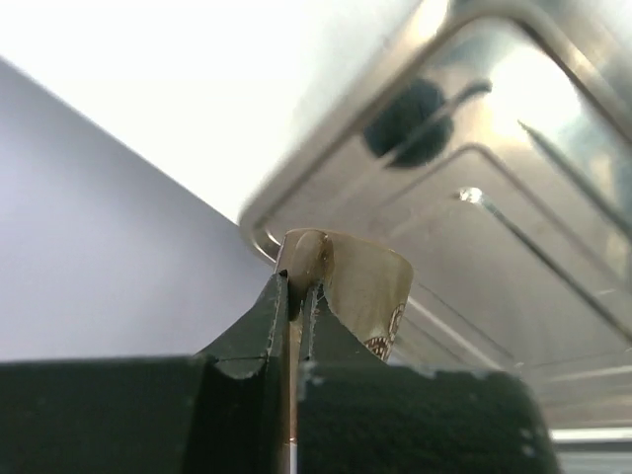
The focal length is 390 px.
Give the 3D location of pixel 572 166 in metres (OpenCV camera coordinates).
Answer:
(0.131, -0.038, 0.195)

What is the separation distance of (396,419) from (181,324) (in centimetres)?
31.4

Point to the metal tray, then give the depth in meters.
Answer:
(513, 178), 0.212 meters

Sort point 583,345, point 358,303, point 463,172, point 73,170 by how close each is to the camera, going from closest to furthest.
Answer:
point 358,303 → point 463,172 → point 583,345 → point 73,170

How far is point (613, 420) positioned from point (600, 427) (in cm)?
1.6

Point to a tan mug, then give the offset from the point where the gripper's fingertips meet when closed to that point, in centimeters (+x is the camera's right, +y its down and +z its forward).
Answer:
(367, 288), offset (2.7, 0.3, 1.3)

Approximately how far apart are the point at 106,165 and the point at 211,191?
0.10m

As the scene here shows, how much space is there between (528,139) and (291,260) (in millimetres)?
141

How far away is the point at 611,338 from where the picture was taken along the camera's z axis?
0.878 ft

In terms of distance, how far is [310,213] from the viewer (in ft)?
0.95

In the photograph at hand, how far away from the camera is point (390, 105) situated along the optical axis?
0.21 meters

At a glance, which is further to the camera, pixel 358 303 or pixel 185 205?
pixel 185 205

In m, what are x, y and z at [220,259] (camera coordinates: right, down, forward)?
(-0.086, 0.016, 0.358)

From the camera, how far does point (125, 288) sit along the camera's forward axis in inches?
12.06

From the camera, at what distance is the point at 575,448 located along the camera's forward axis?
0.39 meters

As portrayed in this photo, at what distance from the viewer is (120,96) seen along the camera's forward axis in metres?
0.28

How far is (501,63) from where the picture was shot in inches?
6.90

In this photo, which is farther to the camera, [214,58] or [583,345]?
[583,345]

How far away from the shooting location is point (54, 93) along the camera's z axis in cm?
29.7
